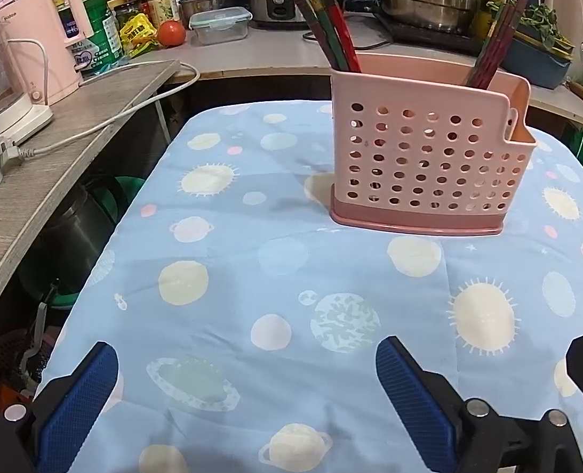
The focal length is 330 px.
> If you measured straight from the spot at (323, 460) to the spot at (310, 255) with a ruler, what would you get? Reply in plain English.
The straight-line distance between the spot at (323, 460) and the spot at (310, 255) is 0.17 metres.
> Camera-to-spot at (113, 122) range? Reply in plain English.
The photo places the spot at (113, 122) at a depth of 0.36 metres.
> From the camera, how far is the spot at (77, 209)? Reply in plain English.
From the lens, the spot at (77, 209) is about 0.46 metres away.
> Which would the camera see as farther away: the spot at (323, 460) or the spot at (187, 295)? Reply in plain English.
From the camera's viewpoint, the farther of the spot at (323, 460) and the spot at (187, 295) is the spot at (187, 295).
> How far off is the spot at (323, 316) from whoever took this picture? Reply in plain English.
Relative to the camera, the spot at (323, 316) sits at a depth of 0.24 metres.
